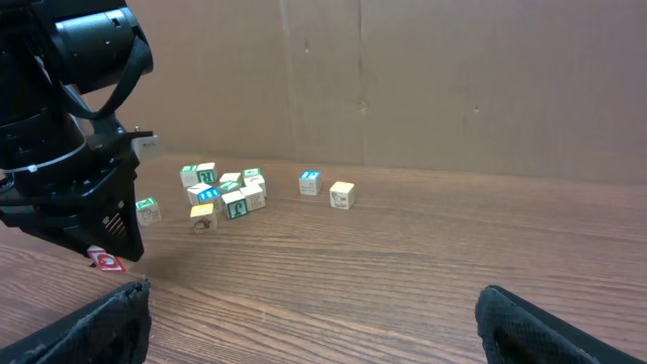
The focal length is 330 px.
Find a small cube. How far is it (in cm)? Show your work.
Pixel: (342, 190)
Edge pixels: (342, 182), (342, 208)
Apparent span = 208 − 182 = 26 px
Real span ≈ 4.0 cm
Depth = focal length × real span ÷ apparent span = 330 × 4.0 ÷ 26 = 50.8 cm
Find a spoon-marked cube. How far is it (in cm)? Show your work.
Pixel: (203, 211)
Edge pixels: (201, 204), (206, 231)
Apparent span = √((206 − 201)² + (231 − 204)²) = 27 px
Real span ≈ 3.9 cm
Depth = focal length × real span ÷ apparent span = 330 × 3.9 ÷ 27 = 47.7 cm
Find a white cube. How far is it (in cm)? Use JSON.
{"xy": [253, 191], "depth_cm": 51.3}
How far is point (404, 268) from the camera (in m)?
0.374
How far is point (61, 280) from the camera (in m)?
0.399
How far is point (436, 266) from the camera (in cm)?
37.2
